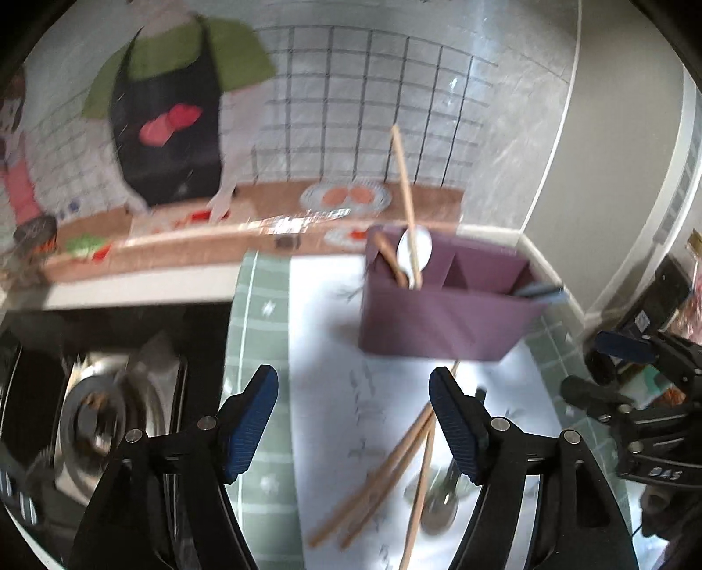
Taking the point at (294, 80) as the reference, how far behind it is the point at (227, 187) in depth, in centimetres? Digits only. -> 8.0
How far back from the lens is the point at (275, 309), in centimetres? Digits only. -> 30.6
How much distance separates the camera from the point at (284, 130), in centimetres? Digits only. -> 25.5
